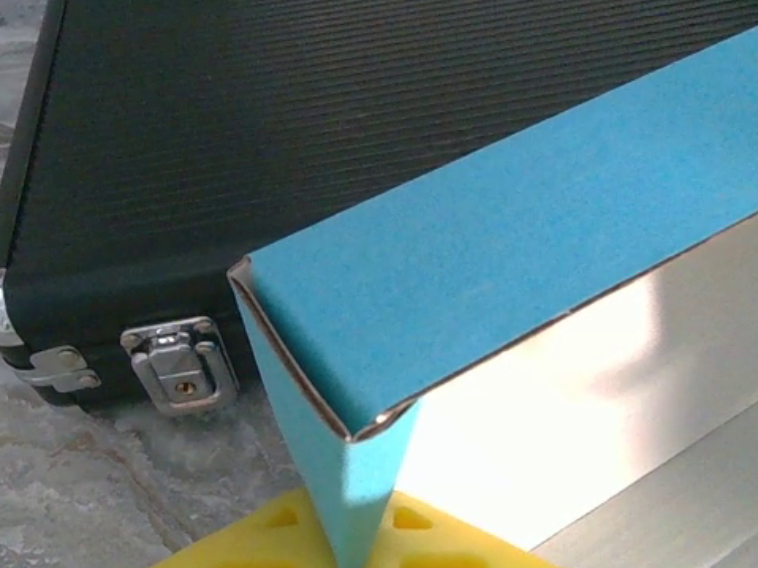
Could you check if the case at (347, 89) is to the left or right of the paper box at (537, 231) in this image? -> left
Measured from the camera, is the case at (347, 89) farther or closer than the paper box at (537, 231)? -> farther
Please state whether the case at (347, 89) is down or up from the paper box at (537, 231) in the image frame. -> up
